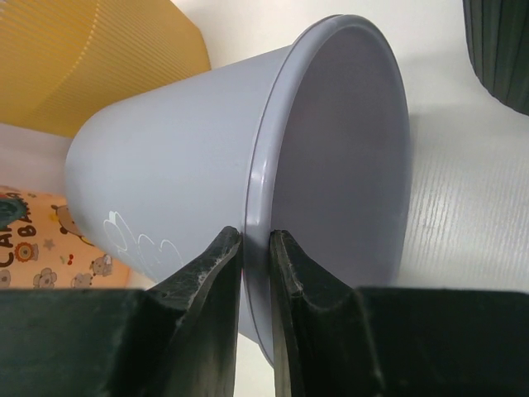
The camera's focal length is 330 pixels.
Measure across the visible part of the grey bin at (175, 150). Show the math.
Real span ~ 25.1 cm
Opposite edges: (123, 260), (409, 144)
Apparent span = sqrt((409 - 123)**2 + (260 - 144)**2) = 309 px
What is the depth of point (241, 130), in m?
0.141
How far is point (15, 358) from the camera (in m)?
0.029
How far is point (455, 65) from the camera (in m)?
0.323
